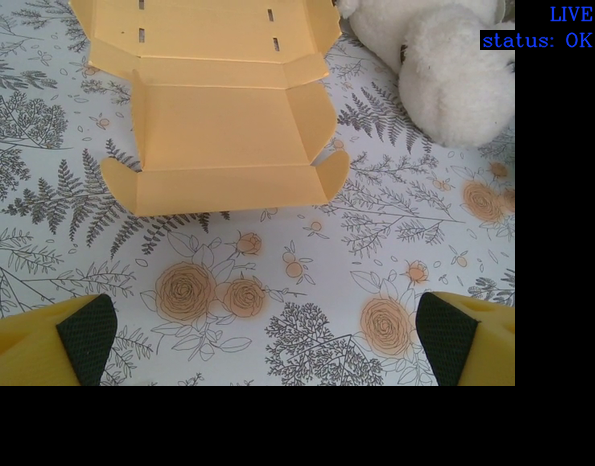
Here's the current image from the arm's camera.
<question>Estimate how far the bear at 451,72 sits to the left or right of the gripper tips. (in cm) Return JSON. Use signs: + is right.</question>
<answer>{"right_cm": 16.2}</answer>
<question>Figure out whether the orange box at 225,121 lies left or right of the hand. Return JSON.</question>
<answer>{"answer": "left"}</answer>
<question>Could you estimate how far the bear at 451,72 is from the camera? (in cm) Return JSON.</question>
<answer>{"answer_cm": 26.7}</answer>
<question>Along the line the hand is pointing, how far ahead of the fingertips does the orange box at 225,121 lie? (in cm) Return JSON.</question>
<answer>{"answer_cm": 21.8}</answer>
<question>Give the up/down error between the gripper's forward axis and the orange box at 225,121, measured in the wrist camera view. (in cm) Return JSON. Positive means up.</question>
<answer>{"up_cm": 0.6}</answer>
